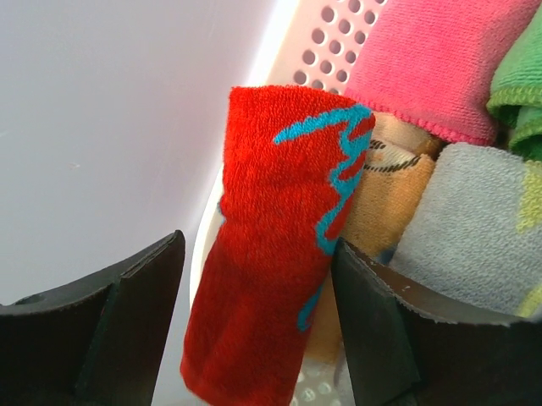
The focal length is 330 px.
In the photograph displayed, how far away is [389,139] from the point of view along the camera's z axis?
0.154 metres

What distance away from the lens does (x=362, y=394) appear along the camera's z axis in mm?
100

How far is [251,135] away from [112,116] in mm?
76

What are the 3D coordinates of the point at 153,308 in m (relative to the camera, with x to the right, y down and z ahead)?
(-0.040, 0.035, 0.112)

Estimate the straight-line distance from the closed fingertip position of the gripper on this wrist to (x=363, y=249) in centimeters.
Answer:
5.0

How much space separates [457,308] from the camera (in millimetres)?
74

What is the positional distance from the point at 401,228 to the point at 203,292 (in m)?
0.092

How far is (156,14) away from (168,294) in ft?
0.398

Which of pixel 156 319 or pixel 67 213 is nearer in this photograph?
pixel 156 319

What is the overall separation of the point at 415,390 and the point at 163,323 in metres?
0.089

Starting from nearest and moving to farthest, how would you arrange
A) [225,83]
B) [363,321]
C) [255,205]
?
1. [363,321]
2. [255,205]
3. [225,83]

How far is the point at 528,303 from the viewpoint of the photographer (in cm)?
10.2

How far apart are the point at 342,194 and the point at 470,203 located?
45mm

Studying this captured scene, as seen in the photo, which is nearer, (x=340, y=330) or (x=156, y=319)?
(x=156, y=319)

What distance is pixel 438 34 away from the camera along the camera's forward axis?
13.5cm

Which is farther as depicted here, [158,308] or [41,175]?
[41,175]

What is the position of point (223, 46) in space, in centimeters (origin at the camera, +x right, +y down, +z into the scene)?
(-2.4, -8.1, 16.9)

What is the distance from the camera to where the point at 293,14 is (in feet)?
0.562

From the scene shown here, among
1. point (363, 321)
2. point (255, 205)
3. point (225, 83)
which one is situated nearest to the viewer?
point (363, 321)

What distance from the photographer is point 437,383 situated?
60 mm

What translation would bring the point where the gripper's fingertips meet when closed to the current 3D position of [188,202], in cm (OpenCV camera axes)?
(-4.3, -1.9, 5.1)

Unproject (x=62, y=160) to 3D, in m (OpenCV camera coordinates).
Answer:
(-0.097, -0.021, 0.154)

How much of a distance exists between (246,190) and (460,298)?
0.085 m

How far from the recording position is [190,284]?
221mm

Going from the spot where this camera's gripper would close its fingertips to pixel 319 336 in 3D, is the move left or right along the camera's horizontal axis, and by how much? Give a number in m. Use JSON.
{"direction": "right", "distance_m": 0.029}

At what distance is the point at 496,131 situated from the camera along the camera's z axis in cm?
13.3

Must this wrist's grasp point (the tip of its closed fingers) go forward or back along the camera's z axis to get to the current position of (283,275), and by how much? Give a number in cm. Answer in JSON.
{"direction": "back", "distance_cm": 1.9}
